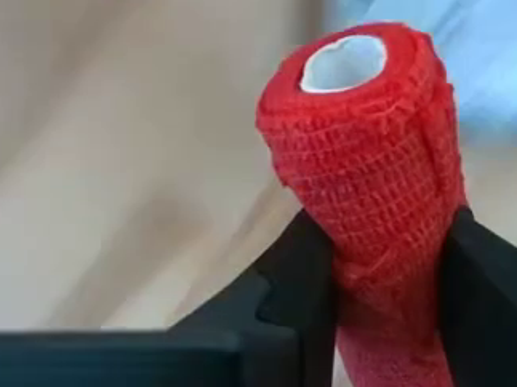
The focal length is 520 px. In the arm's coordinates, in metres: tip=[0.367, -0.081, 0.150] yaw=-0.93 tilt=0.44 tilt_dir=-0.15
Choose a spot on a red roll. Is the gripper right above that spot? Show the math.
Red roll: pixel (365, 167)
Spot straight below the gripper: (258, 159)
Error right in the picture: about -0.016 m, after correcting for the viewing angle (in raw pixels, the point is right of the landing spot)
Error up in the picture: about 0.016 m
Picture right, in the arm's axes = (cos(yaw), sin(yaw)) = (cos(-0.93), sin(-0.93)) = (0.598, -0.802)
Picture up, in the arm's axes = (-sin(yaw), cos(yaw)) = (0.802, 0.598)
Move = error right * picture right + error up * picture up = -0.016 * (0.598, -0.802) + 0.016 * (0.802, 0.598) = (0.003, 0.022) m
New position = tip + move = (0.367, -0.081) + (0.003, 0.022) = (0.370, -0.059) m
Distance to move = sqrt(0.003^2 + 0.022^2) = 0.022 m
Lined up (within 0.02 m)? 0.022 >= 0.02, so no
